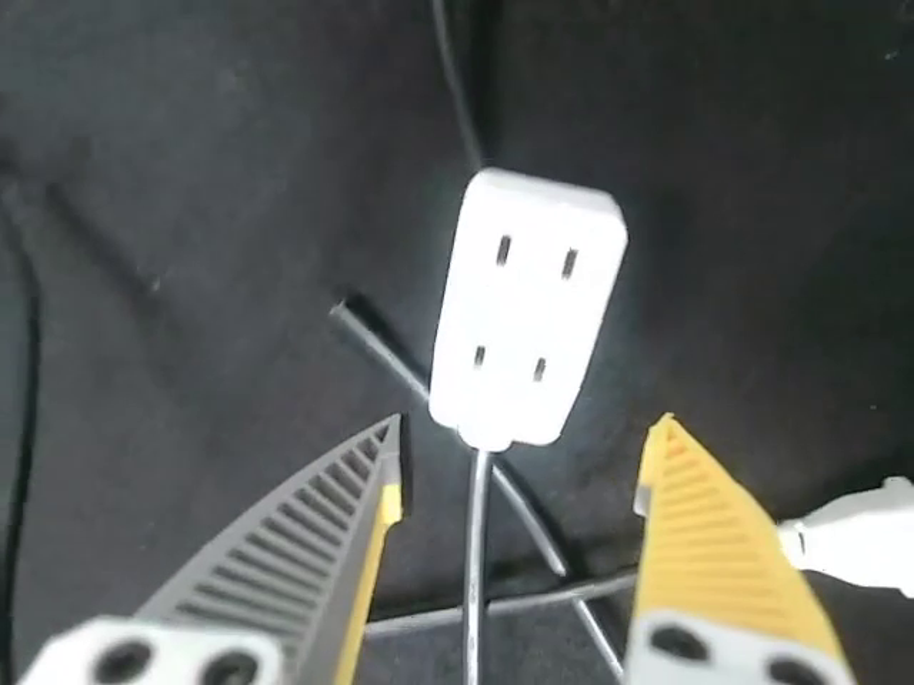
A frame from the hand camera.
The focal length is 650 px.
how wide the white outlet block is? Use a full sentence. The estimated width of the white outlet block is 2.9 centimetres.
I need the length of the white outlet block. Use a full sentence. At its longest, the white outlet block measures roughly 5.6 centimetres.
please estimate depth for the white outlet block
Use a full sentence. The white outlet block sits 12.0 centimetres from the camera.
